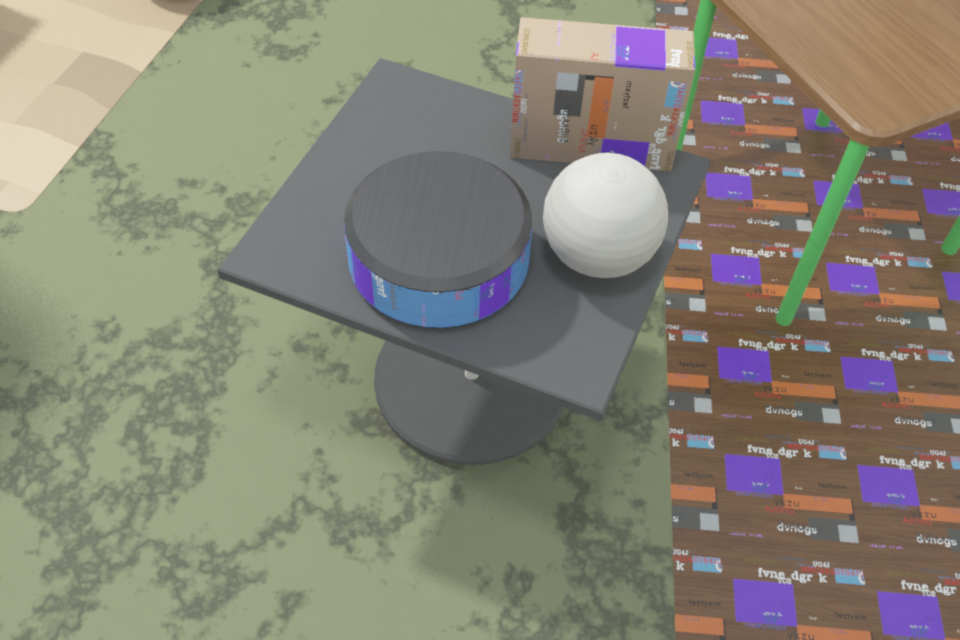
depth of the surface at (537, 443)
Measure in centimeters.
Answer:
60.6 centimetres
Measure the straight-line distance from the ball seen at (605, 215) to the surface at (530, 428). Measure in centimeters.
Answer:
19.6 centimetres
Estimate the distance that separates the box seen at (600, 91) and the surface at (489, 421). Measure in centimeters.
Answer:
21.1 centimetres
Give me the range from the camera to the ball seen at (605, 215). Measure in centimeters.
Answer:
44.5 centimetres
